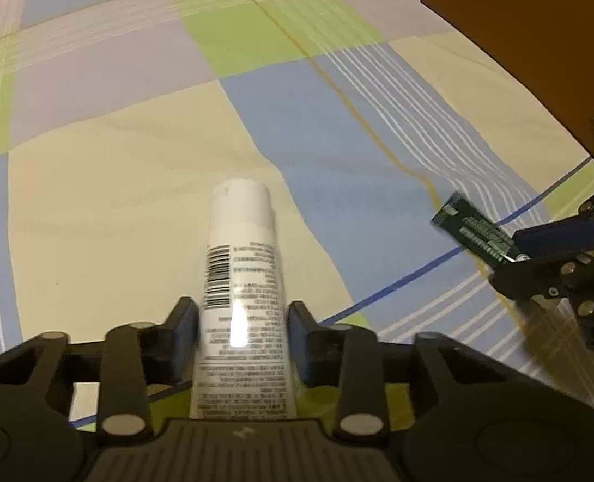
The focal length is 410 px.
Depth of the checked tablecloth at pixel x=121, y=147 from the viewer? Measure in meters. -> 0.210 m
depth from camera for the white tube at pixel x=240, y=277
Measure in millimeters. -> 148 mm
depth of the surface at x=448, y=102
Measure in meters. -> 0.263 m
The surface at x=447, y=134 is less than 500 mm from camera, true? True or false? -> true
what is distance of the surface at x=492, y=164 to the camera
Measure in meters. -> 0.235 m
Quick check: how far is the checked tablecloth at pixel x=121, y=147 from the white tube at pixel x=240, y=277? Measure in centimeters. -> 12.0 cm
